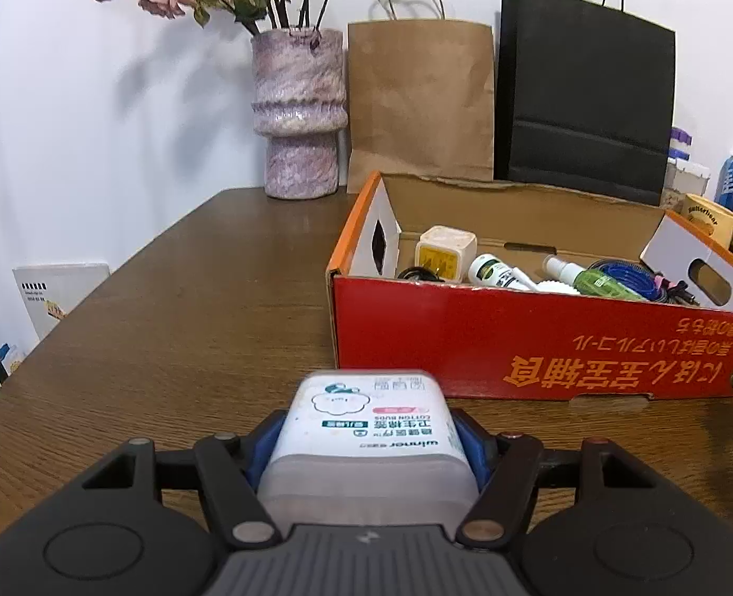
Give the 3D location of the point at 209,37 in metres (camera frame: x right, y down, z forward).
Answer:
(-0.261, -0.440, 0.513)

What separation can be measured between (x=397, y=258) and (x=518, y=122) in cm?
27.5

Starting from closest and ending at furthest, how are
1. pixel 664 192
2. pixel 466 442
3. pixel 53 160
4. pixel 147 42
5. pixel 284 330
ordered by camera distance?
pixel 466 442 → pixel 284 330 → pixel 664 192 → pixel 147 42 → pixel 53 160

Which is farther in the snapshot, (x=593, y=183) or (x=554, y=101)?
(x=593, y=183)

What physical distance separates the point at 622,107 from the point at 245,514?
59.1 cm

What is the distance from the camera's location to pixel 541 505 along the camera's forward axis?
13.9cm

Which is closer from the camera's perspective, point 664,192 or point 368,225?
point 368,225

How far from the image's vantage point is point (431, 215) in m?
0.382

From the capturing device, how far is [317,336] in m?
0.255

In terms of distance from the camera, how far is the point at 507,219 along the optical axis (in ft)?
1.227

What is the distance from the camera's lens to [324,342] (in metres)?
0.249

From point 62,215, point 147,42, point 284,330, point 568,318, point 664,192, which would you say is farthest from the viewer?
point 62,215

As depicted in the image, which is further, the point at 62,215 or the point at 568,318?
the point at 62,215

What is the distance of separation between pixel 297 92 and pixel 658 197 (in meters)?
0.531

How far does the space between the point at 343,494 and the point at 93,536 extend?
5.8 cm

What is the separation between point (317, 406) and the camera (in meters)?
0.119

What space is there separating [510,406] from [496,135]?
454 millimetres

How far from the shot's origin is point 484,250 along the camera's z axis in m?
0.376

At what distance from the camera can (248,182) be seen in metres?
0.638

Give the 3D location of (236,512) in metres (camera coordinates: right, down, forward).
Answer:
(-0.024, 0.039, 0.062)

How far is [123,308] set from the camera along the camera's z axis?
0.288m

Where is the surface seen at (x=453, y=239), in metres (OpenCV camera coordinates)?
(0.070, -0.048, 0.311)

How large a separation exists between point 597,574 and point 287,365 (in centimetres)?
20.6
